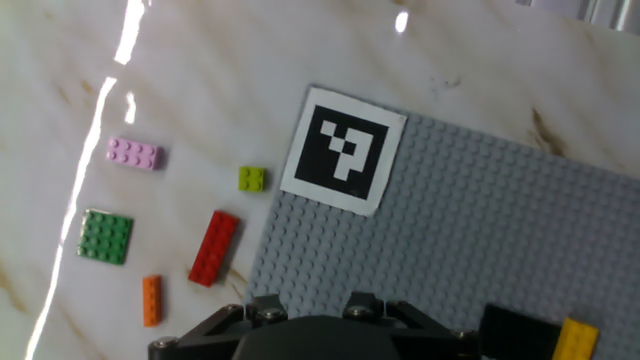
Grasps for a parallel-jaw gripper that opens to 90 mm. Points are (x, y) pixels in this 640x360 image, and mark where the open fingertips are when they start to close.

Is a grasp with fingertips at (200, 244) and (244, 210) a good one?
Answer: No

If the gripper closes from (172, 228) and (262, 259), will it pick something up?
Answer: Yes

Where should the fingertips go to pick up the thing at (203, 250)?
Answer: [[188, 237], [242, 258]]

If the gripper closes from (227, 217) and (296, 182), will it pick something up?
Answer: No

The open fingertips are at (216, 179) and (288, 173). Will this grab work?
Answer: Yes

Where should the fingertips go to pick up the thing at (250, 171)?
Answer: [[224, 177], [281, 179]]

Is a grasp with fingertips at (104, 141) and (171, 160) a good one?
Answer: Yes

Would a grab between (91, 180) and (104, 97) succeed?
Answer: No

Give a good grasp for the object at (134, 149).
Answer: [[130, 182], [143, 126]]

